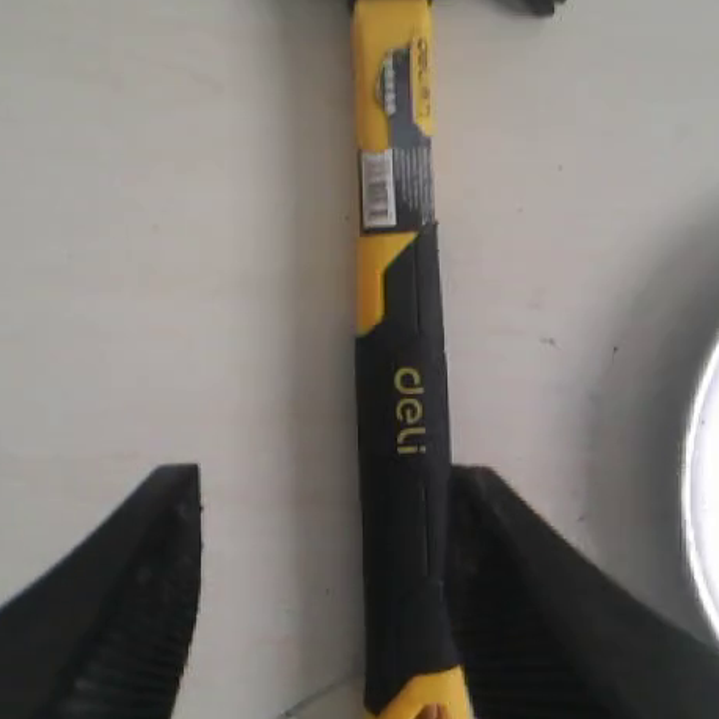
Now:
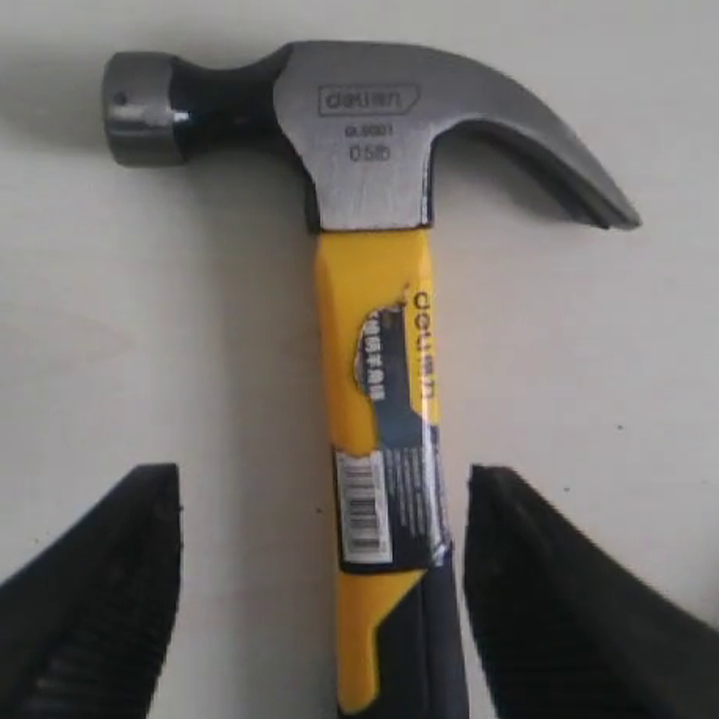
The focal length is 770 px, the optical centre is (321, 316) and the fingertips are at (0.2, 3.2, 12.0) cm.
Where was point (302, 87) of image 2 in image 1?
out of view
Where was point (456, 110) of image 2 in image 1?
out of view
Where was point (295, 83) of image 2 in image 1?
out of view
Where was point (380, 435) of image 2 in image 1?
[391, 140]
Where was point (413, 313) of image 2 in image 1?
[417, 54]
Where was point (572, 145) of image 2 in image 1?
out of view
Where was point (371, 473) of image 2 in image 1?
[384, 165]
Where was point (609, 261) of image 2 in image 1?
[557, 48]
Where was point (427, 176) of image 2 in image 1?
out of view
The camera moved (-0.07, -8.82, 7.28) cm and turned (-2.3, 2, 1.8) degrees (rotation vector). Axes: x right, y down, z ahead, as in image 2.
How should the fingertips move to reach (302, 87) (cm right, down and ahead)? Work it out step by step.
In image 1: out of view, so can't triangulate
Depth ≈ 15.1 cm
Right of the camera = (x − centre x) × depth ÷ focal length = (302 − 321) × 15.1 ÷ 770 = -0.4 cm
Down from the camera = (y − centre y) × depth ÷ focal length = (87 − 316) × 15.1 ÷ 770 = -4.5 cm
Offset = (right, down, depth) − fingertips = (-0.4, -4.5, 15.1) − (0.2, 3.2, 12.0) = (-0.6, -7.7, 3.1) cm
Would the fingertips close on that exact spot? no
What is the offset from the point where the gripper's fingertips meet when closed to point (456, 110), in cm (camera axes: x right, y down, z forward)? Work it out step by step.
In image 1: out of view, so can't triangulate
Depth ≈ 15.4 cm
Right of the camera = (x − centre x) × depth ÷ focal length = (456 − 321) × 15.4 ÷ 770 = 2.7 cm
Down from the camera = (y − centre y) × depth ÷ focal length = (110 − 316) × 15.4 ÷ 770 = -4.1 cm
Offset = (right, down, depth) − fingertips = (2.7, -4.1, 15.4) − (0.2, 3.2, 12.0) = (2.5, -7.3, 3.4) cm
Would the fingertips close on that exact spot? no
